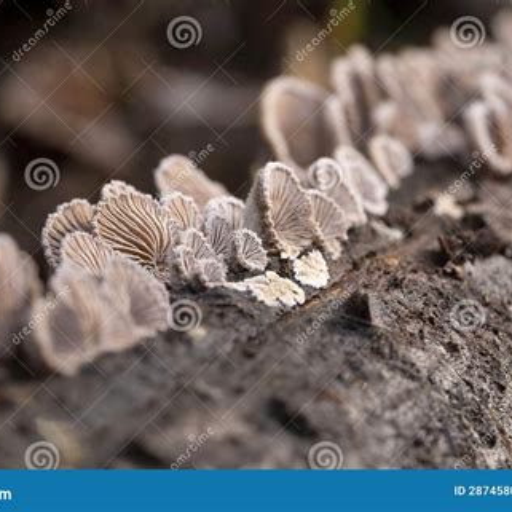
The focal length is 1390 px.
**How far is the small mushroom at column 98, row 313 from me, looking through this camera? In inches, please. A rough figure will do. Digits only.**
7

